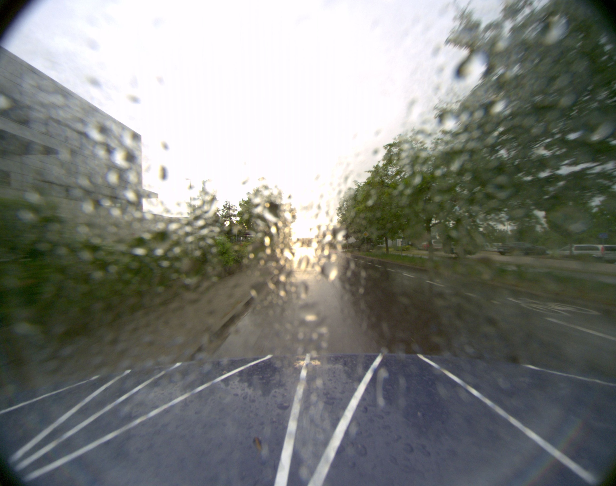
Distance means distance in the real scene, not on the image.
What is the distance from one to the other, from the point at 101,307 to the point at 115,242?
544 inches

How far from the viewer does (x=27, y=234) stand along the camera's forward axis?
2.74m

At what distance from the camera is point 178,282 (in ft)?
20.0

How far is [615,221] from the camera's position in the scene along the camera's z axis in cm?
5362

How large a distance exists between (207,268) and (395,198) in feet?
31.7

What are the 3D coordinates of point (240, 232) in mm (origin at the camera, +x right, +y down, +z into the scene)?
(-17772, -3373, 55840)

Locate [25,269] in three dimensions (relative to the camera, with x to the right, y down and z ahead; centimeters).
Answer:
(-411, 36, 314)

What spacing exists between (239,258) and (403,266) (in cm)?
968

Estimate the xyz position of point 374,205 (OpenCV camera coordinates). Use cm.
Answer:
(408, -250, 1358)

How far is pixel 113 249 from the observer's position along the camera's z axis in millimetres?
4854

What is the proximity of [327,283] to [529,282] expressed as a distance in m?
6.39

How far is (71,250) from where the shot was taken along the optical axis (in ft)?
11.5

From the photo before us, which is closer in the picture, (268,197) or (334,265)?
(334,265)

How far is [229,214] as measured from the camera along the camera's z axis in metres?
56.1

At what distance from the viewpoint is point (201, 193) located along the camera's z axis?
13992 millimetres

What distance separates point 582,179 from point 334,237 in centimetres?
6573

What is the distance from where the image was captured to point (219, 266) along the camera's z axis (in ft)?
29.2

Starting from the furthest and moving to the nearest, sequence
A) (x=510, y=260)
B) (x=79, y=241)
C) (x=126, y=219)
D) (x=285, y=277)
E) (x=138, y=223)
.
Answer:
1. (x=510, y=260)
2. (x=138, y=223)
3. (x=126, y=219)
4. (x=285, y=277)
5. (x=79, y=241)

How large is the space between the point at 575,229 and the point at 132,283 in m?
31.5

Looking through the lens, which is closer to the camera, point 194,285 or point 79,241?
point 79,241

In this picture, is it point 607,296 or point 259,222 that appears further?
point 259,222

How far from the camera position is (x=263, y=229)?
3666 centimetres

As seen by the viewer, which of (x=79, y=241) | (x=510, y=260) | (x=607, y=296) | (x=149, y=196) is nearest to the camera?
(x=79, y=241)
